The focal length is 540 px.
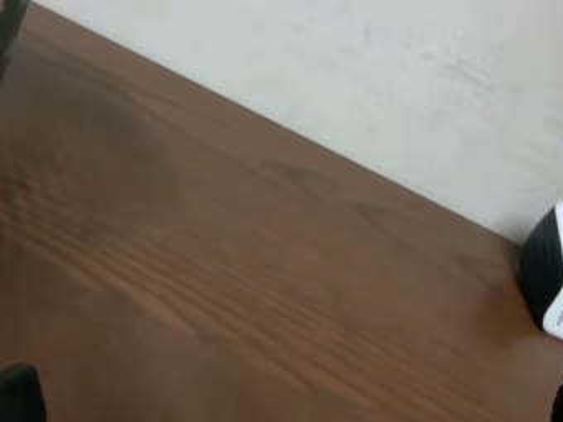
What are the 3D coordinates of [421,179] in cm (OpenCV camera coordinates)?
(15.9, -3.6, 60.9)

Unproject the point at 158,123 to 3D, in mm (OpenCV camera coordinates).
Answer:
(-113, -81, 497)

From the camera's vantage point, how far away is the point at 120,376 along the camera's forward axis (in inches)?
11.00

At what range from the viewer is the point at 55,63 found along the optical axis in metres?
0.504

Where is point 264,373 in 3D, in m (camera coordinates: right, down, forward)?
(-0.010, 0.096, 0.319)

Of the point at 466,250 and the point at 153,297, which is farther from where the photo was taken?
the point at 466,250

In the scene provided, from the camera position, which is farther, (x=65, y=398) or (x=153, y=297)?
(x=153, y=297)

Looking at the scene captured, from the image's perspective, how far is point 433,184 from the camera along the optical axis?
60.9 centimetres

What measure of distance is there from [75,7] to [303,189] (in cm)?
33.0

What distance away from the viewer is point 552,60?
520 millimetres

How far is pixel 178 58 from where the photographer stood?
1.957 feet

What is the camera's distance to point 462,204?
2.011 feet

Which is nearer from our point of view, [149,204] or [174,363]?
[174,363]

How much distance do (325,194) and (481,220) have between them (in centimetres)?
21.4

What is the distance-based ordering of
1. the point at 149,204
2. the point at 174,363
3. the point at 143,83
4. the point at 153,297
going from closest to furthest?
1. the point at 174,363
2. the point at 153,297
3. the point at 149,204
4. the point at 143,83

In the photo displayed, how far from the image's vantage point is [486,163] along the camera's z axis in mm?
584

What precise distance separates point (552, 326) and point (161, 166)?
1.230 ft

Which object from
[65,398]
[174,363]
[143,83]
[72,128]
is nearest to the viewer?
[65,398]

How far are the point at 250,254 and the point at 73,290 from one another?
134 millimetres

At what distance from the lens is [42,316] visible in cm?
28.8

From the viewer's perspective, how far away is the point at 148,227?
379 mm

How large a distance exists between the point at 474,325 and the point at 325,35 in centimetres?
31.9

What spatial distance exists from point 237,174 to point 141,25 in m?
0.229
